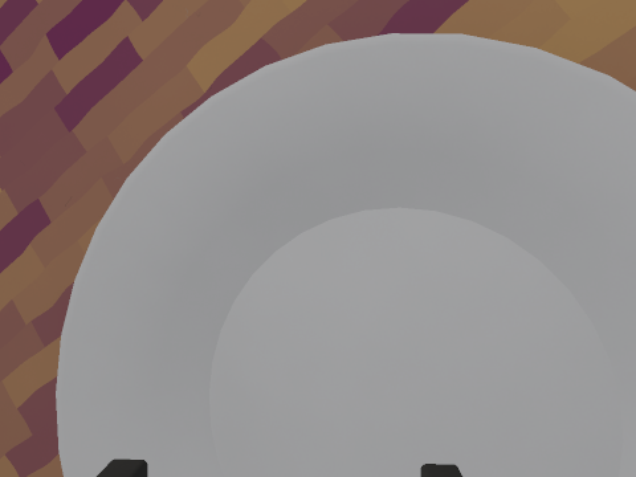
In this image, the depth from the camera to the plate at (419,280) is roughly 7.3 inches.
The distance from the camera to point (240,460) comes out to 8.1 inches.
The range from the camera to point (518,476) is 6.9 inches.
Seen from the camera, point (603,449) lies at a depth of 6.6 inches.
